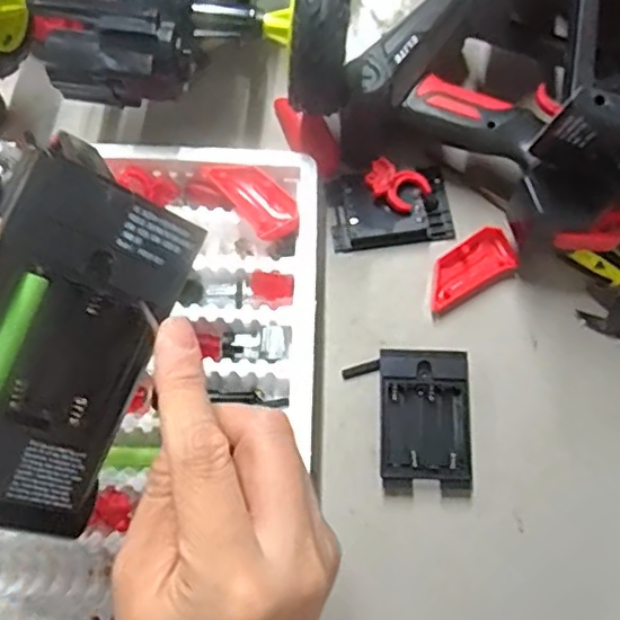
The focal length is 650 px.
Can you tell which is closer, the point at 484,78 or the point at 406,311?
the point at 406,311

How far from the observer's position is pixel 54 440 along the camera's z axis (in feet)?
0.777

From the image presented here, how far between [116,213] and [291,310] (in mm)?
174

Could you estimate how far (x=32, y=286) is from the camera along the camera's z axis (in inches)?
8.86

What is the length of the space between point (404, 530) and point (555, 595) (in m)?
0.092

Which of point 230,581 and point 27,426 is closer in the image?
point 230,581

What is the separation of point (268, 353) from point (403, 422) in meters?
0.091

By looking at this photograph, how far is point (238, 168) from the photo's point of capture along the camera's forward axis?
414 mm

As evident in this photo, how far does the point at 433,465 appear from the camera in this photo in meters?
0.385

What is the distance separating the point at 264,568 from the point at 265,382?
0.214 m

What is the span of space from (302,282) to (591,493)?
21.7cm

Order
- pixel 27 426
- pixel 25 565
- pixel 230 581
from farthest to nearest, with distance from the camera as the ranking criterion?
pixel 25 565
pixel 27 426
pixel 230 581

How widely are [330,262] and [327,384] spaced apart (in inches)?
3.29

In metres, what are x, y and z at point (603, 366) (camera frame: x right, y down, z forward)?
(0.186, 0.036, 0.413)

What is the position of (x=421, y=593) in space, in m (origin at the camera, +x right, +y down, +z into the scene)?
(0.065, 0.165, 0.379)

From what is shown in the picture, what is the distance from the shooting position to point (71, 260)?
0.748ft

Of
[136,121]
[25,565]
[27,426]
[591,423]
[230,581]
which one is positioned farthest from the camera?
[136,121]

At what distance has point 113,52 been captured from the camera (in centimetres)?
36.3

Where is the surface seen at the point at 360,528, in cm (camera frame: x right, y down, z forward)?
(3.0, 12.9, 38.4)

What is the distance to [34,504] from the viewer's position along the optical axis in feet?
0.775

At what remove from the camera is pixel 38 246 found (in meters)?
0.223

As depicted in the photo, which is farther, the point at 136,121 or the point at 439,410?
the point at 136,121

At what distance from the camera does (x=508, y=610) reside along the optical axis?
1.226 feet
